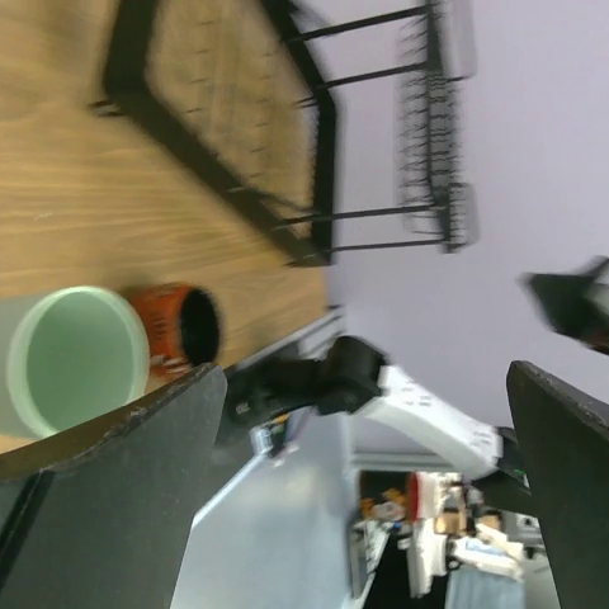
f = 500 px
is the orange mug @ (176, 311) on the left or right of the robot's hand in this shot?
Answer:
Left.
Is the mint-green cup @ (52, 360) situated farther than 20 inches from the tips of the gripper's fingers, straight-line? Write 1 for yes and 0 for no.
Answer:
0
